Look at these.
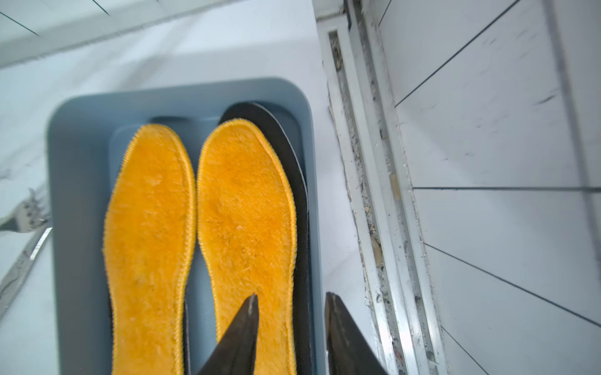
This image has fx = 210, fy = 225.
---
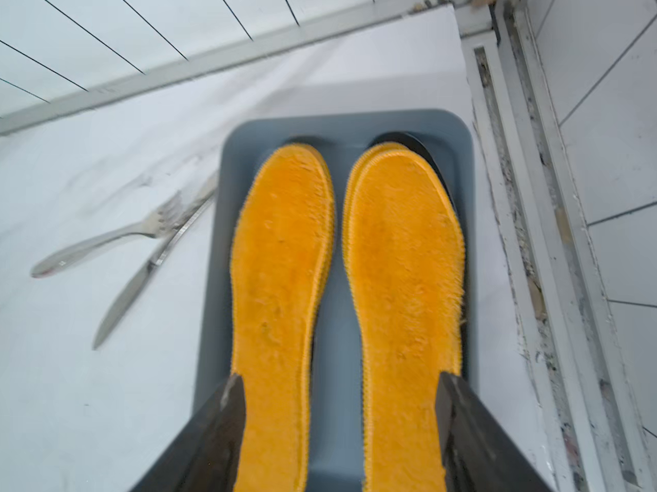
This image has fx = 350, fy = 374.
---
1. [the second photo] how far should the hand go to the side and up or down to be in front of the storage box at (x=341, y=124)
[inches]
left 0.1 in and up 0.7 in
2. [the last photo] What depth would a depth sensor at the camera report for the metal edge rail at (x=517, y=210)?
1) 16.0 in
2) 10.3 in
2)
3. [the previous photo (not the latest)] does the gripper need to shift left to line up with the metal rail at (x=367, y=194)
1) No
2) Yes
1)
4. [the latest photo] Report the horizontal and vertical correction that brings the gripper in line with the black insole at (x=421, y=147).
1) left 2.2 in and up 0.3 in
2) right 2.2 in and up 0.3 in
2)
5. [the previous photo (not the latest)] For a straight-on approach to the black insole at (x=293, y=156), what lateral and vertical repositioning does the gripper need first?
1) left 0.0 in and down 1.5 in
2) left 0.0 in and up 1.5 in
2)
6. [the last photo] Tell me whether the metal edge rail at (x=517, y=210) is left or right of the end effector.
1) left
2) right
2)
